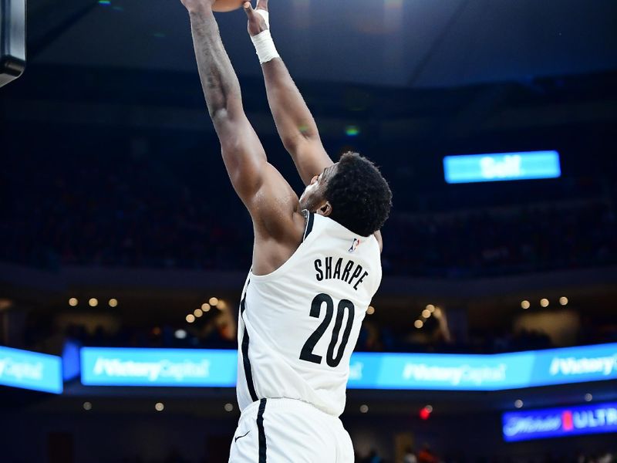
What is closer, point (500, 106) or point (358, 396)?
point (358, 396)

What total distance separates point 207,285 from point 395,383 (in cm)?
595

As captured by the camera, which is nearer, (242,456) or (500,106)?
(242,456)

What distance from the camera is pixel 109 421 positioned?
83.1 feet

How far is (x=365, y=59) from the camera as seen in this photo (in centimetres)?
1734

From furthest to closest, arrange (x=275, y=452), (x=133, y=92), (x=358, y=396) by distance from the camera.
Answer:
(x=133, y=92)
(x=358, y=396)
(x=275, y=452)

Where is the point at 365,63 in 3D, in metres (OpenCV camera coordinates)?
(1.14, -3.38, 17.61)

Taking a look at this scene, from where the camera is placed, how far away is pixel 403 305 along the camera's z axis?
27438mm

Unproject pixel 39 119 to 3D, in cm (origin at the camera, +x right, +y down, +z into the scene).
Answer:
(-856, -357, 2780)

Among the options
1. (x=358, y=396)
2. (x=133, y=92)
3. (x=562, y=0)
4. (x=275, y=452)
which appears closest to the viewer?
(x=275, y=452)

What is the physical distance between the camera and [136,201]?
26.6 meters

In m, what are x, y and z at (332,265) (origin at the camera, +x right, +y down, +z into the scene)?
(0.09, 0.14, 3.45)

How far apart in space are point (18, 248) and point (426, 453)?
37.7 feet

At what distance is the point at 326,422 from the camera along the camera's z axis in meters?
3.39

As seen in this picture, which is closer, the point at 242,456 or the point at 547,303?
the point at 242,456

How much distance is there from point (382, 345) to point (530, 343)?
407 centimetres

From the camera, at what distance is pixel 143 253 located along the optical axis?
2439 centimetres

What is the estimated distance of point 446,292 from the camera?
26.0m

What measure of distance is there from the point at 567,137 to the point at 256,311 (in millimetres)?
28557

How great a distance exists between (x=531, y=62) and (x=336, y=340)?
16781 millimetres

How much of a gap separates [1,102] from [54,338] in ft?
35.1

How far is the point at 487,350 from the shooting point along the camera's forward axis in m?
22.7

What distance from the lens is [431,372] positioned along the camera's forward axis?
22250 millimetres
